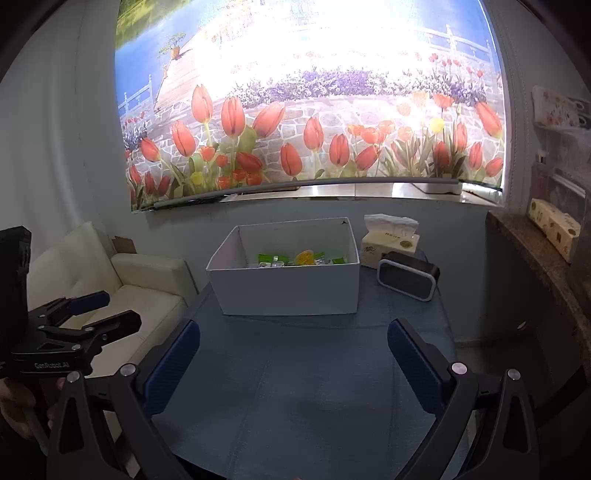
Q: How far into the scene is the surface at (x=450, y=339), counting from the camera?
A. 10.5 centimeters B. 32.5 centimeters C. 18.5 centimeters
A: B. 32.5 centimeters
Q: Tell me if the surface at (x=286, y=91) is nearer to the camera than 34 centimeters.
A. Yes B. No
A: B. No
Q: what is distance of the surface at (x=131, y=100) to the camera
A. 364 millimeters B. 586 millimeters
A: B. 586 millimeters
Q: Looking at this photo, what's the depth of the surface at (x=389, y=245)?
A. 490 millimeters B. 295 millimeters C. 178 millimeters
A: A. 490 millimeters
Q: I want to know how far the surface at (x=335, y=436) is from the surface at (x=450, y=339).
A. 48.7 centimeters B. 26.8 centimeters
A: B. 26.8 centimeters
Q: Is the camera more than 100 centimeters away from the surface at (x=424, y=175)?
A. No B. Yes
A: A. No
